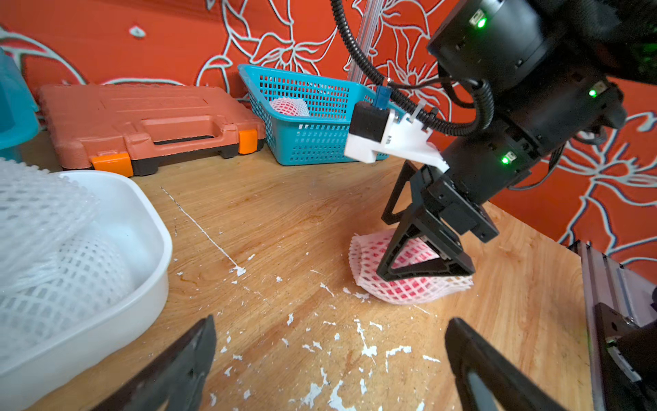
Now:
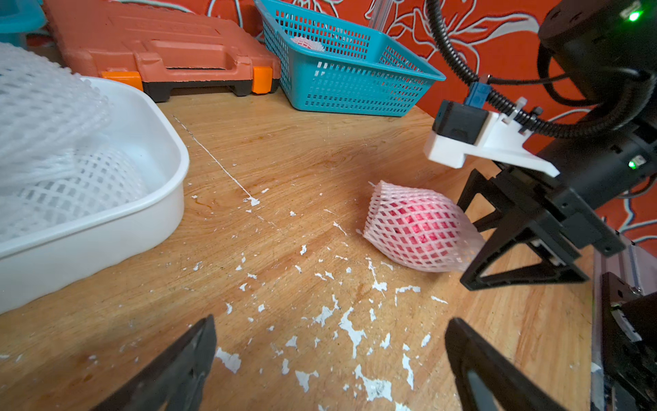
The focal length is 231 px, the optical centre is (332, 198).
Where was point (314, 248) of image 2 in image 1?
[302, 316]
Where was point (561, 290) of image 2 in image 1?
[554, 331]
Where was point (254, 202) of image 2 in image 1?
[240, 272]
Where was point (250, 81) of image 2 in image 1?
[237, 145]
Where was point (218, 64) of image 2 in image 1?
[205, 132]
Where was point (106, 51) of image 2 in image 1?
[97, 138]
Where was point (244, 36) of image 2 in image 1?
[230, 102]
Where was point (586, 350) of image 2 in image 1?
[587, 398]
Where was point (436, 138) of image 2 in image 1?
moved
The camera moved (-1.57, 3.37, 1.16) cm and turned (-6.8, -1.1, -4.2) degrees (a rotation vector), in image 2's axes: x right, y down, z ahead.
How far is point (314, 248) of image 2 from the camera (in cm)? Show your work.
Match in image 1: (302, 316)
Lens distortion: small, but non-square pixels can throw off triangulation
Estimated depth ~ 23.8 cm
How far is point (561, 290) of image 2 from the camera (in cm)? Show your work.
Match in image 1: (554, 331)
Lens distortion: small, but non-square pixels can throw off triangulation
Estimated depth ~ 30.8 cm
